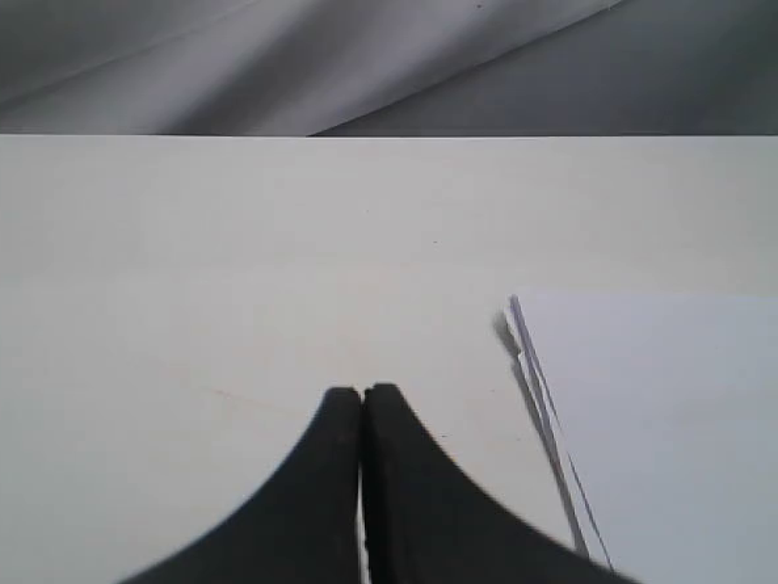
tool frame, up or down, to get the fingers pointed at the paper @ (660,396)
To aim directly at the paper @ (660,396), the end effector must shift, in its own frame, down.

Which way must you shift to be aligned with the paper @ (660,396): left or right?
To center on the paper @ (660,396), the arm must translate right.

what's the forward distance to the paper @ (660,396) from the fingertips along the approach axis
The axial distance from the jaws to the paper @ (660,396) is 22.2 cm.

